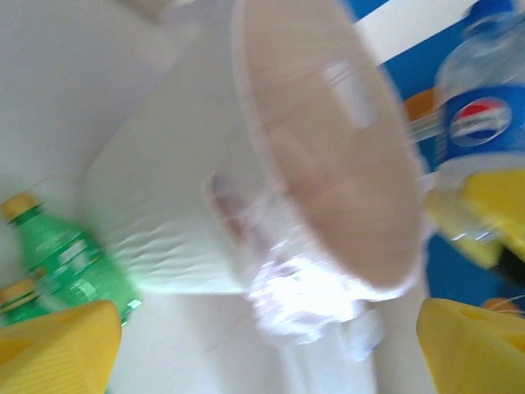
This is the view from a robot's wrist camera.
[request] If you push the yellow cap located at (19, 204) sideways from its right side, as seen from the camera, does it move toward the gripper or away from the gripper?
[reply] away from the gripper
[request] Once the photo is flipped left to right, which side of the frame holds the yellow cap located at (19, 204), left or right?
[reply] right
